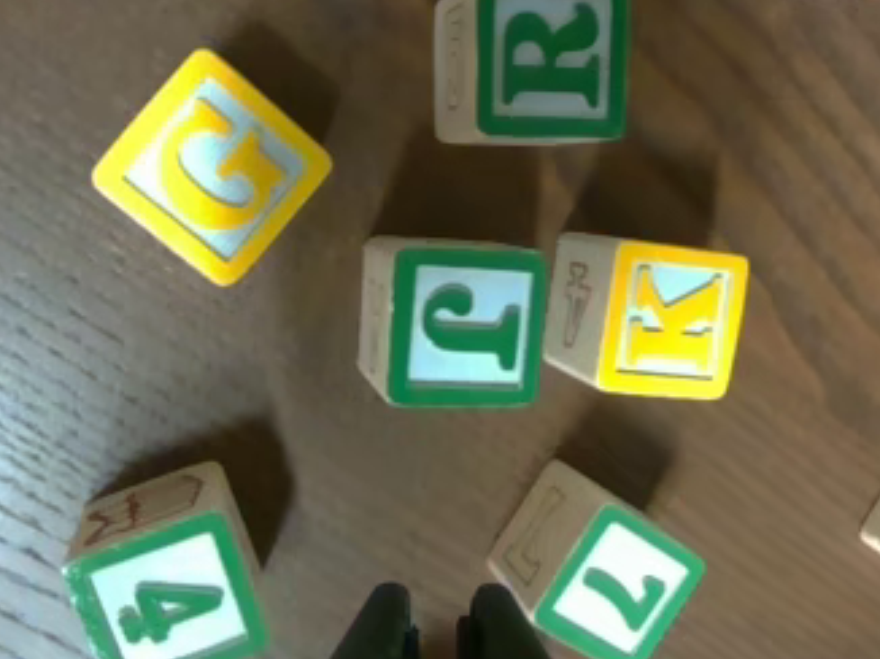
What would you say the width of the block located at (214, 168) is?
29 millimetres.
